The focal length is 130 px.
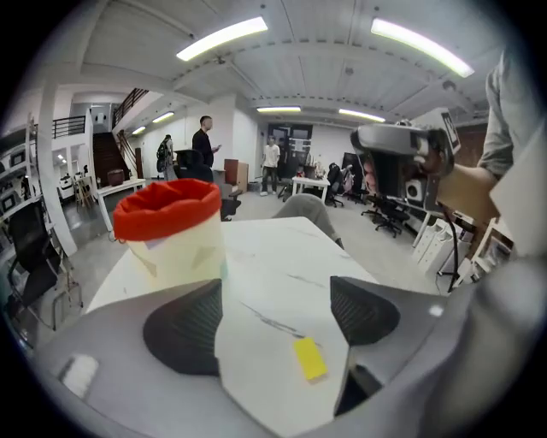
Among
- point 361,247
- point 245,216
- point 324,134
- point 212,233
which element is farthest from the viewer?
point 324,134

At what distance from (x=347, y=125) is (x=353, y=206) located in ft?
9.405

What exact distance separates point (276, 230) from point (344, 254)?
25.4cm

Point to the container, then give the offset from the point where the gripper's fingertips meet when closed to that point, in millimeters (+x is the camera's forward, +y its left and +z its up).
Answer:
(171, 231), offset (19, 136, 34)

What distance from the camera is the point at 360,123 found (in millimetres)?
3347

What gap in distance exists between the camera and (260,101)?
3022 mm

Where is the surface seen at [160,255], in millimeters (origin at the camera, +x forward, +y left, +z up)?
(130, 154, -52)

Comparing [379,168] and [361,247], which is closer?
[379,168]

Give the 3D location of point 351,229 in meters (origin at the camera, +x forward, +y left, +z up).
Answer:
(2.222, -1.410, -0.263)

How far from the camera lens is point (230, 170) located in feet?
10.576

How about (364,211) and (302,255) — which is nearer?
(302,255)

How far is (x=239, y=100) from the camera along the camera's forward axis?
8.818ft

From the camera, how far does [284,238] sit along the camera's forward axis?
0.439 meters

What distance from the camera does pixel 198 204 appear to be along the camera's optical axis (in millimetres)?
152

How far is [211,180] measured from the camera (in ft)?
3.529

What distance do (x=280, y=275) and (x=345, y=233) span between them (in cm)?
212.7

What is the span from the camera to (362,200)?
4.227 m

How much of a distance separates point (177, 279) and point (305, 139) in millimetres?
5685
